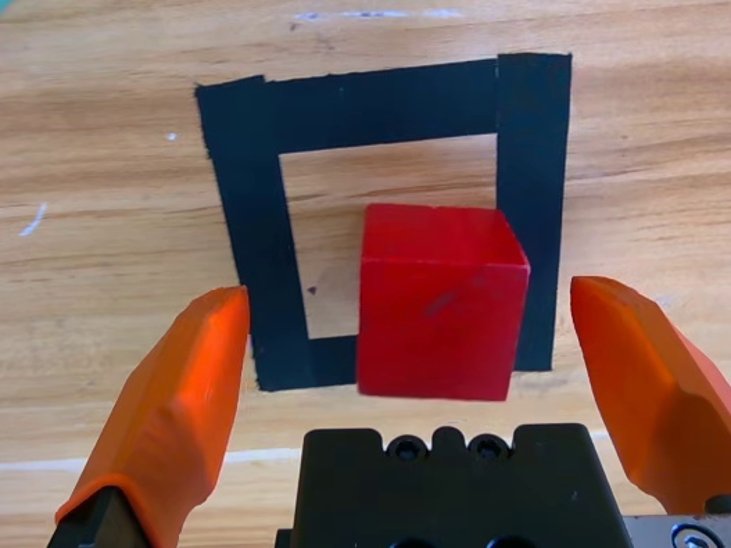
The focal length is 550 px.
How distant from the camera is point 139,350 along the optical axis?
189 millimetres

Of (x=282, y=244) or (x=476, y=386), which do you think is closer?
(x=476, y=386)

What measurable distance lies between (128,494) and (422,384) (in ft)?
0.256

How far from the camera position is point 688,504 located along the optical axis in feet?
0.312

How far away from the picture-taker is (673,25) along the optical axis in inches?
5.50

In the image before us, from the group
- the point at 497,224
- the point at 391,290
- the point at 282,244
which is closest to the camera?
the point at 391,290

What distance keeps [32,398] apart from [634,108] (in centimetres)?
22.2

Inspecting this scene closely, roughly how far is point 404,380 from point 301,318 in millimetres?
52

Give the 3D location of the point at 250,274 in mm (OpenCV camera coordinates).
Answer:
(-37, 0, 175)

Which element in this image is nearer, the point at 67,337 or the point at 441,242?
the point at 441,242

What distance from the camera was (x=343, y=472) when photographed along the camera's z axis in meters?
0.074

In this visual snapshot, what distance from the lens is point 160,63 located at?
148mm

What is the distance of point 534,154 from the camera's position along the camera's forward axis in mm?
155

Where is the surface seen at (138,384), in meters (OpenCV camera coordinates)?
(-0.041, 0.020, 0.100)

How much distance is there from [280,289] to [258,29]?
0.077 m

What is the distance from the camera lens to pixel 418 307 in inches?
5.16

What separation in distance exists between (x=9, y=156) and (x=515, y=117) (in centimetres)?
14.7

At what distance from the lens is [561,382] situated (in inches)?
7.44

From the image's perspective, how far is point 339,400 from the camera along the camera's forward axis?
195 mm

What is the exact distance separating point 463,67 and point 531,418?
12.4cm

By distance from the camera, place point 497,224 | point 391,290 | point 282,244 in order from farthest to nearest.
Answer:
point 282,244, point 497,224, point 391,290

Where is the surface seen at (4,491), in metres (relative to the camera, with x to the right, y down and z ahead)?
(-0.144, 0.087, 0.220)

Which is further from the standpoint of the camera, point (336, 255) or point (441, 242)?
point (336, 255)
